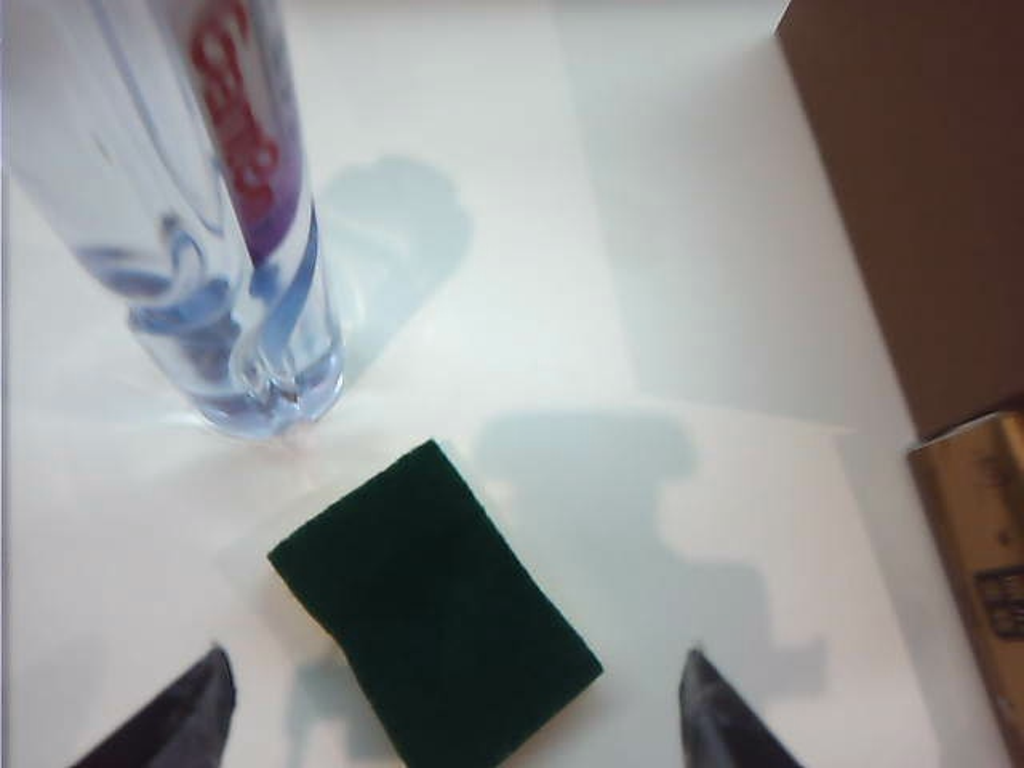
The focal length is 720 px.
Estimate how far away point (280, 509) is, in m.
0.276
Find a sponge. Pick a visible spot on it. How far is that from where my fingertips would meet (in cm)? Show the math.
Where the fingertips would meet: at (454, 677), depth ≈ 9.5 cm
Sponge: at (436, 605), depth ≈ 24.7 cm
Ahead = object depth - fingertip depth = 24.7 - 9.5 = 15.2 cm
Right of the fingertips ≈ -2.1 cm
Down from the fingertips ≈ 3.7 cm
Total distance = √(ahead² + right² + down²) = √(15.2² + (-2.1)² + 3.7²) = 15.8 cm
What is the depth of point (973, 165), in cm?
27.7
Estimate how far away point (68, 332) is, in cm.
28.6
